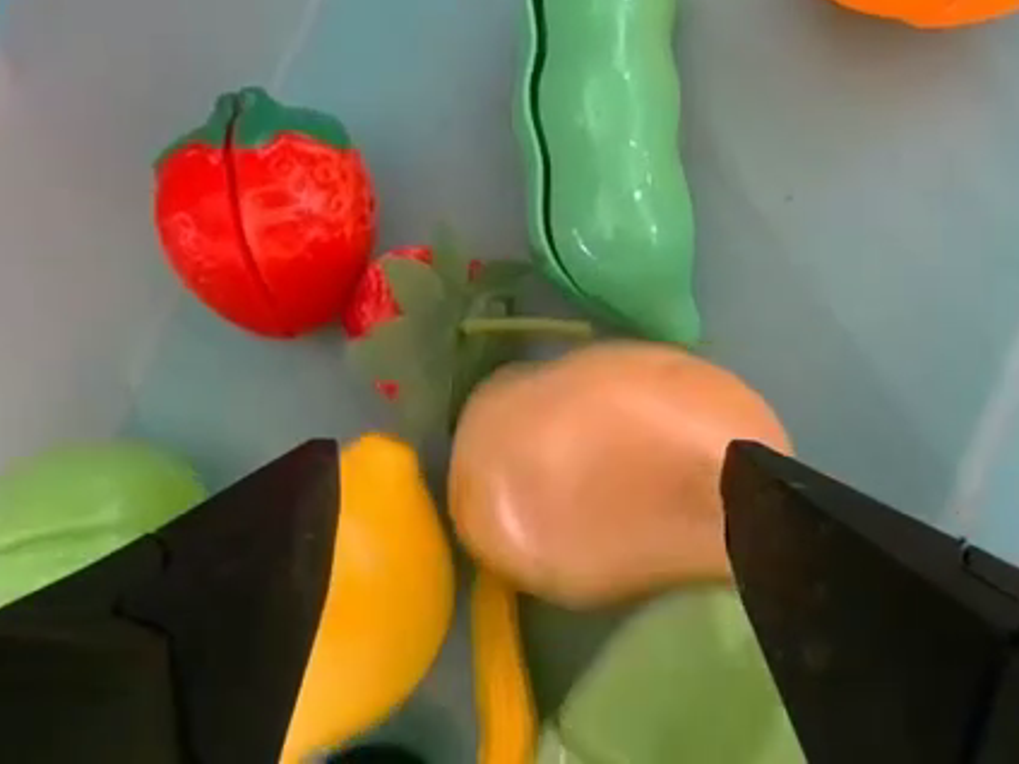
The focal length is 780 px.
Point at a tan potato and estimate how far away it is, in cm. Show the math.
Position in the image: (597, 431)
Endpoints: (450, 505), (784, 435)
Apparent size = √((784 − 450)² + (505 − 435)²) = 341 px
True size ≈ 5.5 cm
Depth = focal length × true size ÷ apparent size = 780 × 5.5 ÷ 341 = 12.6 cm
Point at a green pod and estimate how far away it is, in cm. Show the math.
Position in the image: (597, 106)
Endpoints: (520, 136), (678, 123)
Apparent size = √((678 − 520)² + (136 − 123)²) = 159 px
True size ≈ 2.9 cm
Depth = focal length × true size ÷ apparent size = 780 × 2.9 ÷ 159 = 14.2 cm
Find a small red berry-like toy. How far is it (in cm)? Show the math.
Position in the image: (267, 200)
Endpoints: (214, 307), (312, 112)
Apparent size = √((312 − 214)² + (307 − 112)²) = 218 px
True size ≈ 4.2 cm
Depth = focal length × true size ÷ apparent size = 780 × 4.2 ÷ 218 = 15.0 cm
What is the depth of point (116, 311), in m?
0.188
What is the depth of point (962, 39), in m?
0.151
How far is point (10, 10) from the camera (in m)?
0.214
